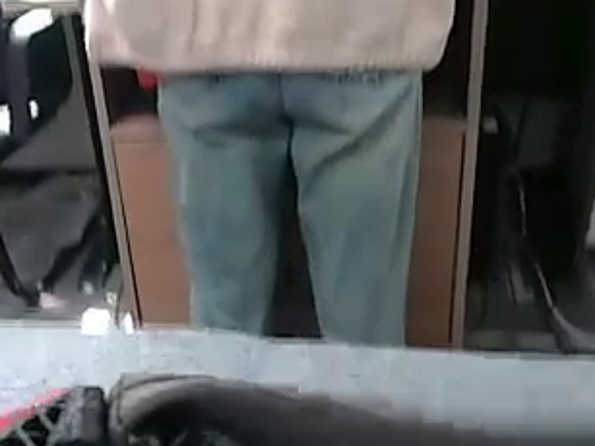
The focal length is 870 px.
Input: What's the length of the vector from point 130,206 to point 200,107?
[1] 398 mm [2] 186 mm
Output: 1
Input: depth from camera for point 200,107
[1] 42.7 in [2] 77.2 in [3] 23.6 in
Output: 1
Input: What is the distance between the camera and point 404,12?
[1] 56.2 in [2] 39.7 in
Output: 2
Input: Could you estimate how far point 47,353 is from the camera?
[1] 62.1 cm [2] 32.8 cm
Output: 1
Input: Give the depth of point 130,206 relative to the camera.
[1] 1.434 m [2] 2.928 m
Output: 1
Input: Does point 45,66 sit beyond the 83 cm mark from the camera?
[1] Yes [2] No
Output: 1
